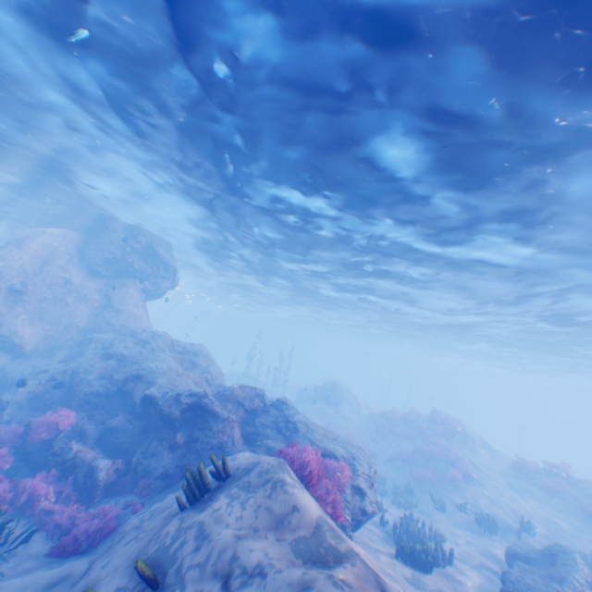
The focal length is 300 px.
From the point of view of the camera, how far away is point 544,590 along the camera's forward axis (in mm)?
8266

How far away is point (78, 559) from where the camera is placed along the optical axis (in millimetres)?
6617

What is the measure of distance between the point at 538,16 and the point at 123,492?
15.6 m

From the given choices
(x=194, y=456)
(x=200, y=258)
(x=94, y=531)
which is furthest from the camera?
(x=200, y=258)

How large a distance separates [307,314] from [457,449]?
25.3 meters

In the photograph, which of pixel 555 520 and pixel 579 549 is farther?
pixel 555 520

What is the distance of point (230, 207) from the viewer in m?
15.8

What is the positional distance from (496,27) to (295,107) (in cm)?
486

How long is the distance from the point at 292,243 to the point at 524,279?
42.9 feet

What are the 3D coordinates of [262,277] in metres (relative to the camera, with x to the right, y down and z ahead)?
(-3.27, -1.83, 28.62)

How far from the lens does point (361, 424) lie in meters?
26.2

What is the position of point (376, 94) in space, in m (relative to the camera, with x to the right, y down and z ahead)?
(2.09, -5.20, 7.64)

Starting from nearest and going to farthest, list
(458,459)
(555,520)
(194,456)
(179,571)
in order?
(179,571) → (194,456) → (555,520) → (458,459)

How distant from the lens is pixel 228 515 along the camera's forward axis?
217 inches

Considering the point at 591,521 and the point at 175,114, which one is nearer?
the point at 175,114

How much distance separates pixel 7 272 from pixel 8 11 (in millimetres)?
13375

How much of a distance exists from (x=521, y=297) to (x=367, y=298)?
11456 millimetres

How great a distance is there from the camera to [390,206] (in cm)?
1230

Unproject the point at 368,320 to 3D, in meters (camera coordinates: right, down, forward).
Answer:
(9.14, 3.08, 37.25)

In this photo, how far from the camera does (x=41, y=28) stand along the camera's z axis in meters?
8.05

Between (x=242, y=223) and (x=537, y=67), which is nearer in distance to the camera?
(x=537, y=67)

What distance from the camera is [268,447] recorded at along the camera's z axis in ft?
33.8

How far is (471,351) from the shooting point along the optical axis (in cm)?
4197
